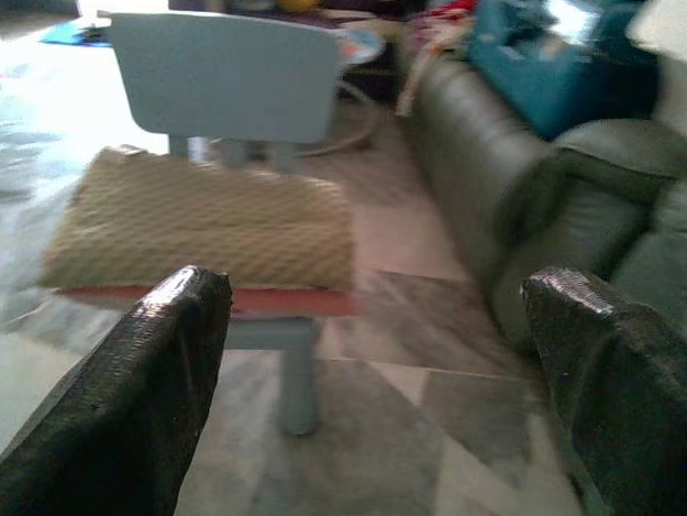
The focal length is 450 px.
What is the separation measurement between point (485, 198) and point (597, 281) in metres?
0.95

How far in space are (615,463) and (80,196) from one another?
2.494 feet

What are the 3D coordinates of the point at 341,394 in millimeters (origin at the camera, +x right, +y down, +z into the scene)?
(-4, 286, 940)

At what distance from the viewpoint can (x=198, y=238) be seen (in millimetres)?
631

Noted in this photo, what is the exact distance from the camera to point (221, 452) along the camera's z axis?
83.5 cm

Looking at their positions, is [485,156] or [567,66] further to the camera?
[485,156]

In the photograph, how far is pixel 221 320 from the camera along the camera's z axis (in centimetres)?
9.9

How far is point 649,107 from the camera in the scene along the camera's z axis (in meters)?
0.85

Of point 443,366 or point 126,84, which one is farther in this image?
point 443,366

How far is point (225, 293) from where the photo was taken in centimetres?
10.1

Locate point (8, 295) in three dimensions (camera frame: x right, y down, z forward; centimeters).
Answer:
(-77.7, 8.7, 103.7)

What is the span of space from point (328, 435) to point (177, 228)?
1.650 ft

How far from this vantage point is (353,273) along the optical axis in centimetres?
64.3

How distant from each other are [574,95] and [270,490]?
93.1cm

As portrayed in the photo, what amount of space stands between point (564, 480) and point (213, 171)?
2.868 ft

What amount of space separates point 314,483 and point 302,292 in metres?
0.41

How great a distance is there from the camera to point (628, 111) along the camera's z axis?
33.61 inches

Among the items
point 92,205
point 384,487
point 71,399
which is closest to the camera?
point 71,399

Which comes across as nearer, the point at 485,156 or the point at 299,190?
the point at 299,190

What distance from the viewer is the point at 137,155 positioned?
738 mm

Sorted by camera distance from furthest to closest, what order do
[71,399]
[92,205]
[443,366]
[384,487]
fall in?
[443,366]
[384,487]
[92,205]
[71,399]

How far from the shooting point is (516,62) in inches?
41.37

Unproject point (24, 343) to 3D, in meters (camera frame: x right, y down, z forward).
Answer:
(-0.674, 0.182, 0.948)
